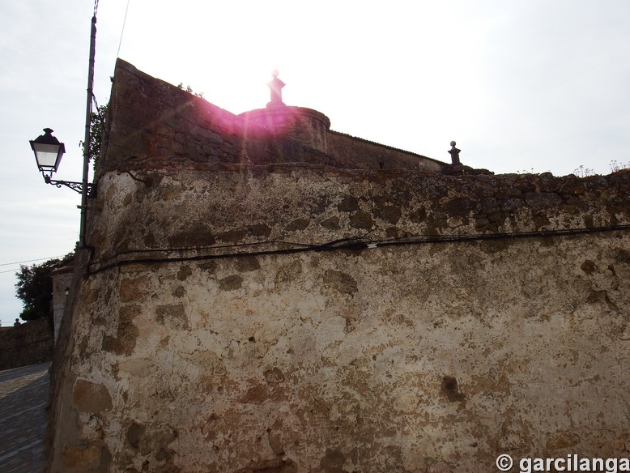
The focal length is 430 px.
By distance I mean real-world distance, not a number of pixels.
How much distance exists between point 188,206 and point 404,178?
68.4 inches

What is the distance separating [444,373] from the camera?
318 cm

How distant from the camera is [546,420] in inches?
124

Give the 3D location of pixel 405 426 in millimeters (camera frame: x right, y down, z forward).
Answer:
(637, 1339, 3060)

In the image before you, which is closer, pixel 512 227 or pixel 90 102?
pixel 512 227

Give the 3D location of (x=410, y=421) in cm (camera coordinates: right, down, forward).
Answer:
(68, 131, 307)

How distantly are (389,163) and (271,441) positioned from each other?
13435mm

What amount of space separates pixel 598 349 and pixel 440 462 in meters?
1.50

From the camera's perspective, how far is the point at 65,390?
3.14 metres

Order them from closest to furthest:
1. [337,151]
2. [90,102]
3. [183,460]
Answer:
[183,460] < [90,102] < [337,151]

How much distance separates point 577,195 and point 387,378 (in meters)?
2.19

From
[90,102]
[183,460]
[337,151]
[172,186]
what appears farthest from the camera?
[337,151]

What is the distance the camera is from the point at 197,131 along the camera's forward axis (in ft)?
16.2

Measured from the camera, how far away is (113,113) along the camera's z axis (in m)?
4.15

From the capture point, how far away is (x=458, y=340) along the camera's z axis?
10.7ft

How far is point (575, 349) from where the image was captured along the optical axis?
3303 mm

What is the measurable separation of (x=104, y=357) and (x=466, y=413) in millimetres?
2609

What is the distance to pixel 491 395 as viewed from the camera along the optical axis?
3.16 meters

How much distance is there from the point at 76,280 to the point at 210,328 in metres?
1.66

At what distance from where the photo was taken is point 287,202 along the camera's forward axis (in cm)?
343

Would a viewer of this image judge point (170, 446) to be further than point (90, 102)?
No

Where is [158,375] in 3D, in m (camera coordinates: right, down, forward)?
(-1.09, 0.97, 3.01)
